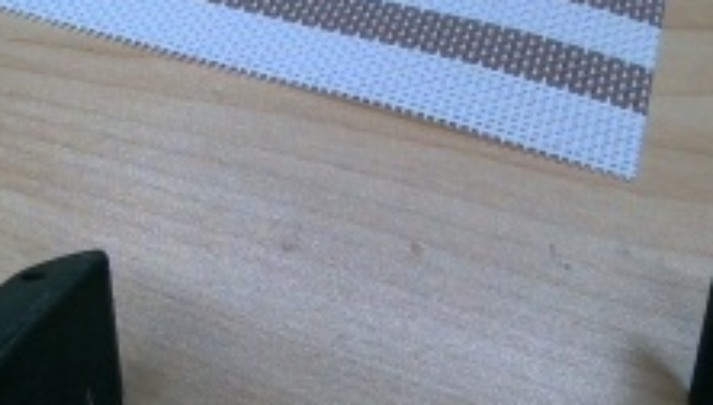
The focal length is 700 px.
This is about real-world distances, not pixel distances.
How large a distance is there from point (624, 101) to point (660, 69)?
0.011 metres

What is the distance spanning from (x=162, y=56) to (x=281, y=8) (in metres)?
0.025

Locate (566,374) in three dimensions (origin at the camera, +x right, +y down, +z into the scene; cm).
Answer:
(3.1, 2.5, 10.2)

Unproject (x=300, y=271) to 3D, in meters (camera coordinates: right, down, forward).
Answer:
(-0.009, 0.011, 0.110)

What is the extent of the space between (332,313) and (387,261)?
0.48 inches

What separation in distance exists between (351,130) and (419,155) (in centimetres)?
1.3

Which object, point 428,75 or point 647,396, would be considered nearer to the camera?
point 647,396

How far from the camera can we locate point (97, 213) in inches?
4.52

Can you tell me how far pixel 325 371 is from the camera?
0.101 metres

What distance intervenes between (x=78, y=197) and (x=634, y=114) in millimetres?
98

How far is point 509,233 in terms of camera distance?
0.374ft

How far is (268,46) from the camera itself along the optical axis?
0.134m

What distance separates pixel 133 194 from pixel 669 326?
8.8cm

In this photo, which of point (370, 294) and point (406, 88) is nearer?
point (370, 294)

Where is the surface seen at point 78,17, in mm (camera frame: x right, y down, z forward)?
(-54, -36, 137)

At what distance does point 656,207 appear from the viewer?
117 mm

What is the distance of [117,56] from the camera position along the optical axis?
5.21 inches

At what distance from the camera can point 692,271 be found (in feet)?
0.365

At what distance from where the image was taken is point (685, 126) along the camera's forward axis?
0.414 feet

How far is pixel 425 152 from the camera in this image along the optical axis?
0.122m

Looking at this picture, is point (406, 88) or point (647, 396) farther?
point (406, 88)
